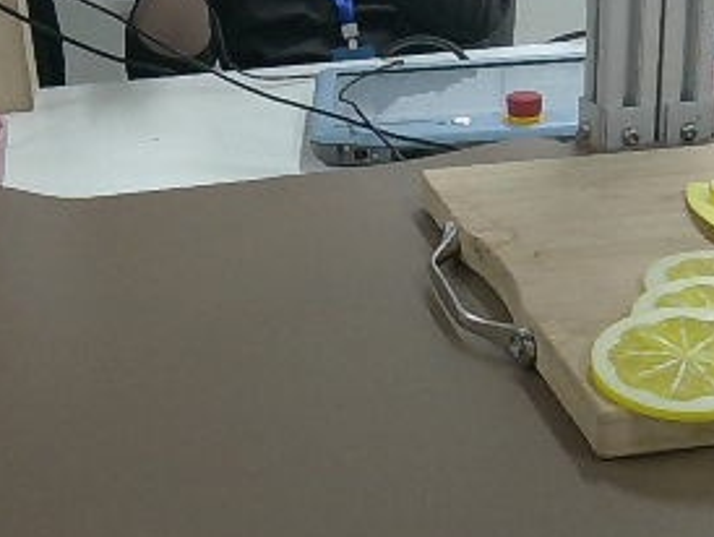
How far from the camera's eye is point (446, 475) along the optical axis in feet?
1.192

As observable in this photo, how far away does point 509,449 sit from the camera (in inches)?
14.77

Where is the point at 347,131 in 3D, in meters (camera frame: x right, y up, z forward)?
(-0.007, 0.109, 0.965)

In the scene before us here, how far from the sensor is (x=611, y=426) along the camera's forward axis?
1.182 feet

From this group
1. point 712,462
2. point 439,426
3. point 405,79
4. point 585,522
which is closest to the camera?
point 585,522

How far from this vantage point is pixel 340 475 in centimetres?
36.6

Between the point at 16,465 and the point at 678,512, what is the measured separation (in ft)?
0.656

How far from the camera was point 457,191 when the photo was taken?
543mm

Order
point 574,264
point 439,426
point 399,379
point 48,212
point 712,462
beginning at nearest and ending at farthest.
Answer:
point 712,462 → point 439,426 → point 399,379 → point 574,264 → point 48,212

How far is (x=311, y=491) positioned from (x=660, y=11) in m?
0.352

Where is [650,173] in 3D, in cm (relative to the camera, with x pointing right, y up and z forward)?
(13.5, 4.4, 55.3)

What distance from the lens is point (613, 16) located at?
599mm

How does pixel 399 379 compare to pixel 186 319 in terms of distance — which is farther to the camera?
pixel 186 319

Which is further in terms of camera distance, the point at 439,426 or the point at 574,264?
the point at 574,264

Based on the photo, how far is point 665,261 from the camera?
44.9cm

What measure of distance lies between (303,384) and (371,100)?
0.659 metres

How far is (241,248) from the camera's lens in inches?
21.21

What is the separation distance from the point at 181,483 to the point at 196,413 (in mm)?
43

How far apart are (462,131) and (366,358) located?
0.535 meters

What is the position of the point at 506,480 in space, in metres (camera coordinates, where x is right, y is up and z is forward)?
(0.044, -0.063, 0.359)

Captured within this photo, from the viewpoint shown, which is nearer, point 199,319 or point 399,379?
point 399,379

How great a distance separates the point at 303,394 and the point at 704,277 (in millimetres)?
145

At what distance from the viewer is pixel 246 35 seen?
155.4 cm
